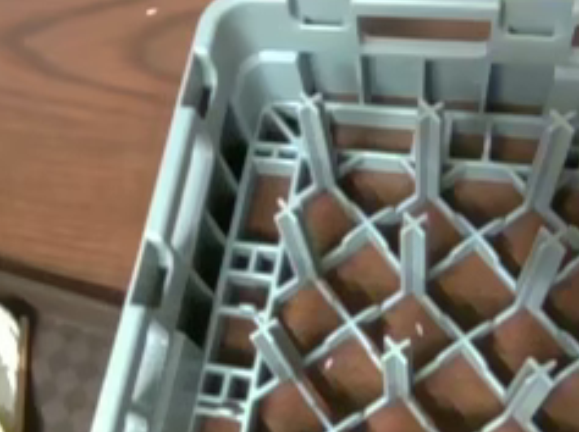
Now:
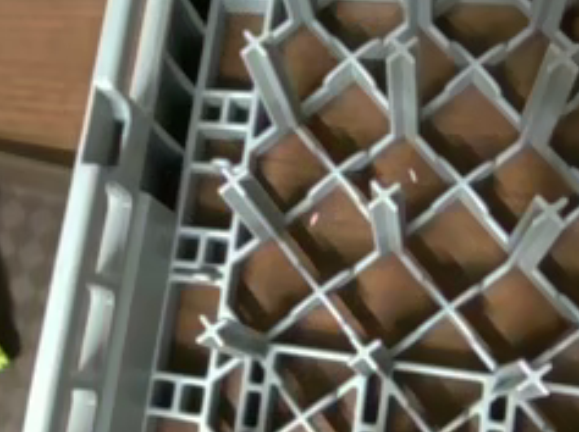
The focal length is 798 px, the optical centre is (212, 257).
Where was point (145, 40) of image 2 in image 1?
[188, 198]
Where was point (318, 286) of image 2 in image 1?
[331, 426]
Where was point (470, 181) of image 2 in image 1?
[471, 338]
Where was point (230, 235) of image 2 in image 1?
[252, 374]
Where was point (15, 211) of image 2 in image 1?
[54, 339]
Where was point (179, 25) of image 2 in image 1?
[217, 185]
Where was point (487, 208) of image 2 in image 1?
[486, 363]
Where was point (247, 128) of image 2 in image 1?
[272, 278]
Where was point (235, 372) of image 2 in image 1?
out of view
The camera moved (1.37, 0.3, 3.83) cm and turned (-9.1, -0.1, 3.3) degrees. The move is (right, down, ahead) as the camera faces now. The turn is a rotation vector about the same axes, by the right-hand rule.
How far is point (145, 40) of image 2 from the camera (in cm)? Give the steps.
Match in image 1: (188, 198)
Lens distortion: small
Without the rotation = (188, 198) rotated by (9.1, 0.1, -3.3) degrees = (182, 70)
Parallax in x = 182 - 145 = 37 px
Pixels from centre = 182 - 212 = -30 px
Depth = (focal length × move right - pixels from centre × move ahead) / parallax = (798 × 1.37 - (-30) × 3.83) / 37 = (1093.26 - (-114.9)) / 37 = 1208.16 / 37 = 32.7 cm
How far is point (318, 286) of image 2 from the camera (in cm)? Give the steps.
Match in image 1: (331, 426)
Lens distortion: small
Without the rotation = (331, 426) rotated by (9.1, 0.1, -3.3) degrees = (336, 290)
Parallax in x = 336 - 318 = 18 px
Pixels from centre = 336 - 212 = 124 px
Depth = (focal length × move right - pixels from centre × move ahead) / parallax = (798 × 1.37 - 124 × 3.83) / 18 = (1093.26 - 474.92) / 18 = 618.34 / 18 = 34.4 cm
